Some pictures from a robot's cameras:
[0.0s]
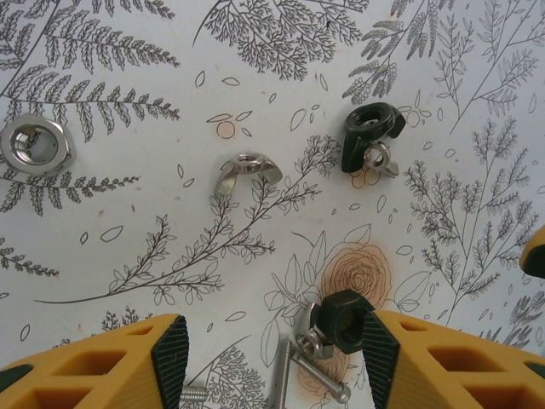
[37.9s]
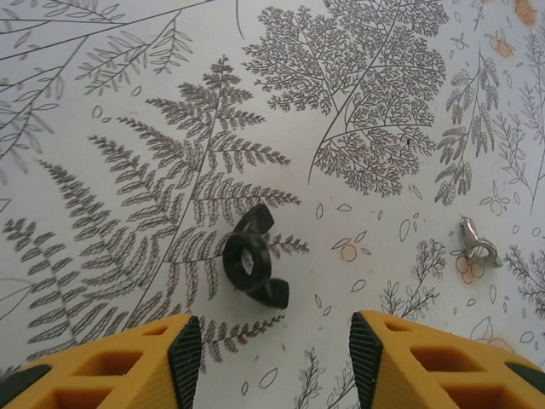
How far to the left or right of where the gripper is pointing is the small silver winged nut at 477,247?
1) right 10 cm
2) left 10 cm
1)

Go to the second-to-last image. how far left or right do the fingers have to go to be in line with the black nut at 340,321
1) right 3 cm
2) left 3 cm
1)

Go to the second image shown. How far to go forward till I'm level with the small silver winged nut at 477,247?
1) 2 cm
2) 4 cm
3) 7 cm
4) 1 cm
3)

